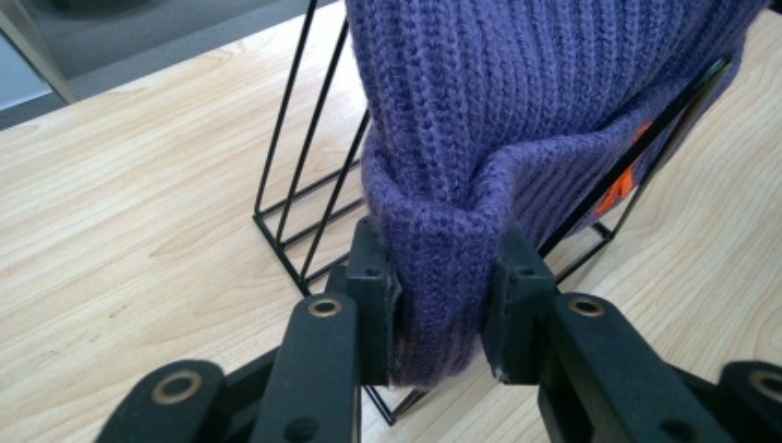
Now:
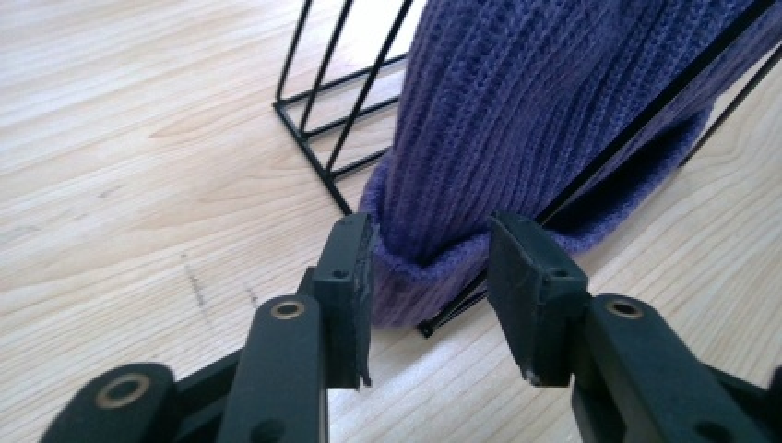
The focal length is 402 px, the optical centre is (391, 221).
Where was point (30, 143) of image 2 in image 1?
[48, 271]
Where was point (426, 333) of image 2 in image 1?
[390, 422]
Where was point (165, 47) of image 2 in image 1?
[157, 167]
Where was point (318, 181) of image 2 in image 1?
[294, 287]
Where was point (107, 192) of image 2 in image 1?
[116, 313]
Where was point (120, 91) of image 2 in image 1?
[122, 214]
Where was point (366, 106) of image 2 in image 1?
[336, 209]
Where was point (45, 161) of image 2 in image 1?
[61, 288]
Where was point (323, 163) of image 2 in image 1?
[298, 268]
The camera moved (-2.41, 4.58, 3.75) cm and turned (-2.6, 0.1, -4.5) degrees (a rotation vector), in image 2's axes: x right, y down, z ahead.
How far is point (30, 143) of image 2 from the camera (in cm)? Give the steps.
Match in image 1: (48, 271)
Lens distortion: small
Corrected for the turn = (48, 271) rotated by (2.6, -0.1, 4.5) degrees = (46, 226)
Disparity in y = 226 - 143 = 83 px
Pixels from centre = 226 - 221 = 5 px
Depth = (focal length × move down - pixels from centre × move ahead) / disparity = (402 × 4.58 - 5 × 3.75) / 83 = (1841.16 - 18.75) / 83 = 1822.41 / 83 = 22.0 cm
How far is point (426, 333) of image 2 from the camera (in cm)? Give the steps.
Match in image 1: (390, 422)
Lens distortion: small
Corrected for the turn = (390, 422) rotated by (2.6, -0.1, 4.5) degrees = (375, 399)
Disparity in y = 399 - 333 = 66 px
Pixels from centre = 399 - 221 = 178 px
Depth = (focal length × move down - pixels from centre × move ahead) / disparity = (402 × 4.58 - 178 × 3.75) / 66 = (1841.16 - 667.5) / 66 = 1173.66 / 66 = 17.8 cm
